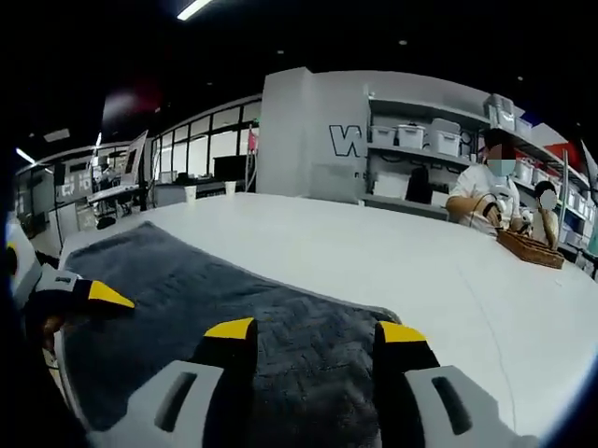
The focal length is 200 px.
Q: Estimate depth: the surface at column 422, row 96.
A: 1.5 feet
B: 3.0 feet
C: 6.1 feet
A: C
Q: What's the range from the camera to the surface at column 409, row 334?
A: 2.4 feet
B: 0.6 feet
C: 1.1 feet
D: 0.3 feet
A: D
Q: How far is the surface at column 357, row 91 beyond the surface at column 424, row 112 as seen from the camera?
A: 0.4 feet
B: 0.8 feet
C: 1.7 feet
D: 3.7 feet
A: C
Q: Can you tell how much farther the camera is from the surface at column 162, row 231 than from the surface at column 329, row 301?
A: 0.7 feet
B: 2.5 feet
C: 1.3 feet
D: 0.4 feet
A: A
